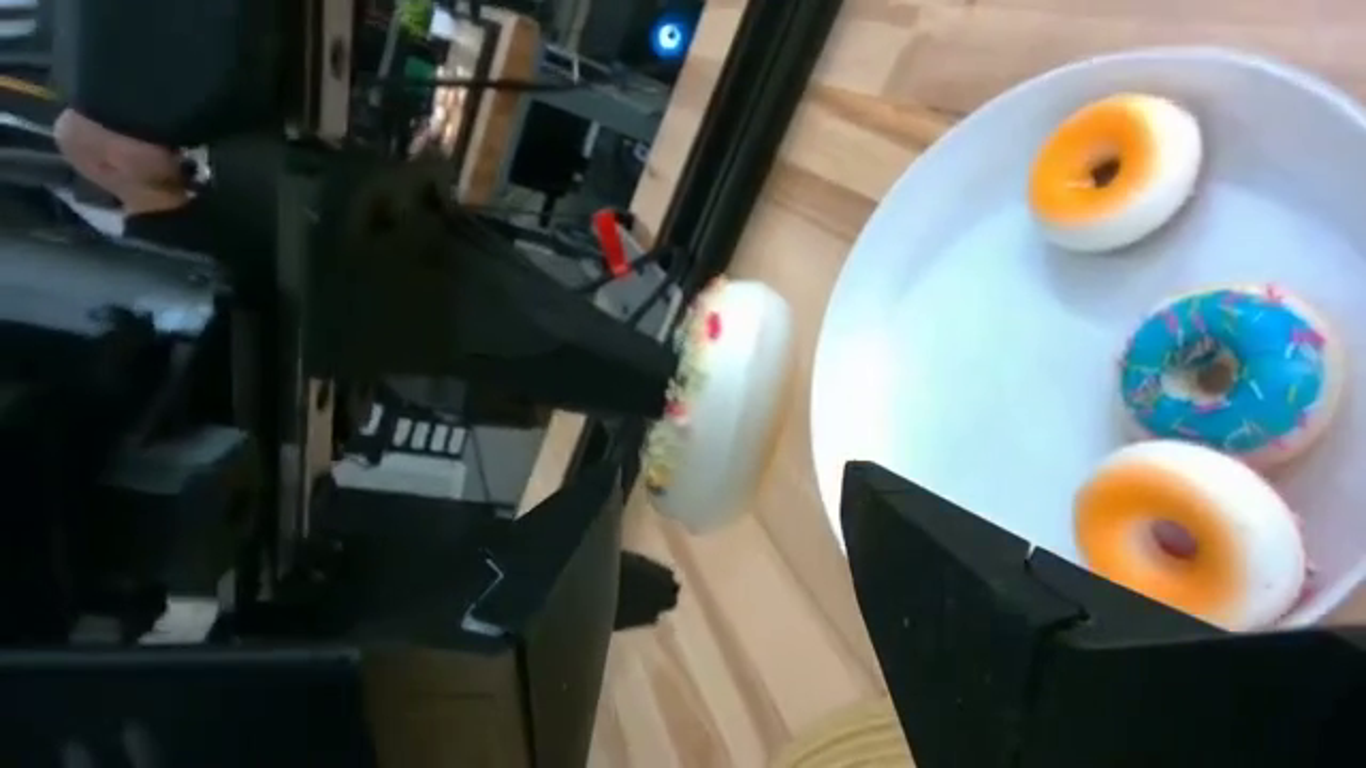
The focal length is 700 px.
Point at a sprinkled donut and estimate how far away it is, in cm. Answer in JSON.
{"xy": [1230, 363], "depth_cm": 17.5}
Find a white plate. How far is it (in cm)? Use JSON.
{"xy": [978, 321], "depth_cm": 26.1}
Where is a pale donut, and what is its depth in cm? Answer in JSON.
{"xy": [1117, 163], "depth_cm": 21.0}
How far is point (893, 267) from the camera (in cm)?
29.5
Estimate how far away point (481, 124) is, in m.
1.311
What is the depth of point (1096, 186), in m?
0.215
